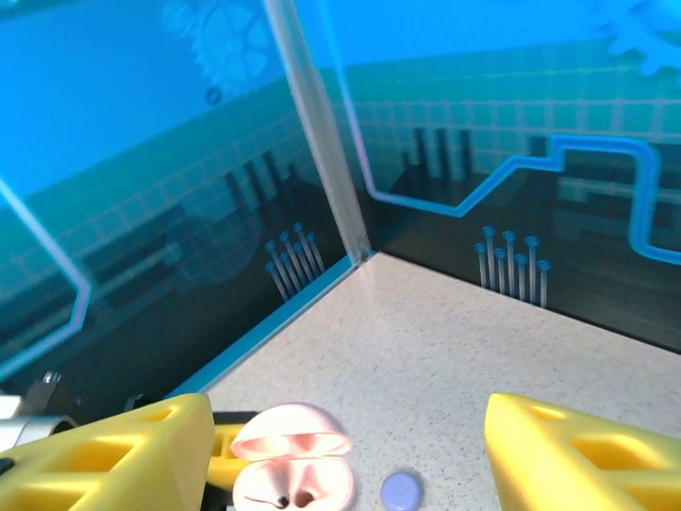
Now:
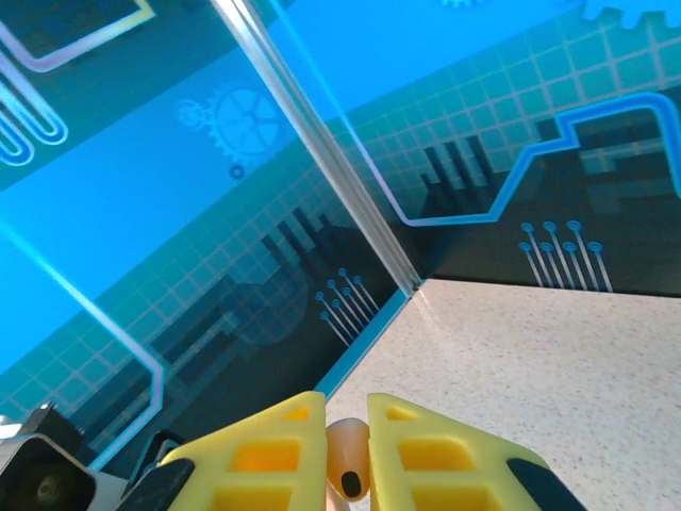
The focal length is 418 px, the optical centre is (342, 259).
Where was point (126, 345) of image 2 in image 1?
[52, 255]
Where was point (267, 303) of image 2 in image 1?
[215, 243]
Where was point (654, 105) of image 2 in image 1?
[640, 155]
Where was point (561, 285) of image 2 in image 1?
[501, 291]
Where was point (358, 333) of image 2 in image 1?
[298, 291]
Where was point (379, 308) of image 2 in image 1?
[324, 270]
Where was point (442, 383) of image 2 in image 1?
[373, 358]
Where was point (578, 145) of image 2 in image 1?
[561, 169]
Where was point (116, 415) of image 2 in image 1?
[29, 327]
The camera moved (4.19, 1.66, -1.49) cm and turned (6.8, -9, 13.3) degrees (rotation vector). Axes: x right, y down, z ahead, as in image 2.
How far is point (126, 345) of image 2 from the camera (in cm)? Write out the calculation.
Match in image 1: (52, 255)
Lens distortion: small
Corrected for the turn = (52, 255) rotated by (-6.8, 9, -13.3) degrees = (148, 358)
Shift in x = 148 - 126 = 22 px
Pixels from centre = 148 - 342 = -194 px
Depth = (focal length · move right - pixels from centre · move ahead) / shift = (418 · 4.19 - (-194) · (-1.49)) / 22 = (1751.42 - 289.06) / 22 = 1462.36 / 22 = 66.5 cm
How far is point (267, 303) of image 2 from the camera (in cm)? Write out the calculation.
Match in image 1: (215, 243)
Lens distortion: small
Corrected for the turn = (215, 243) rotated by (-6.8, 9, -13.3) degrees = (288, 313)
Shift in x = 288 - 267 = 21 px
Pixels from centre = 288 - 342 = -54 px
Depth = (focal length · move right - pixels from centre · move ahead) / shift = (418 · 4.19 - (-54) · (-1.49)) / 21 = (1751.42 - 80.46) / 21 = 1670.96 / 21 = 79.6 cm
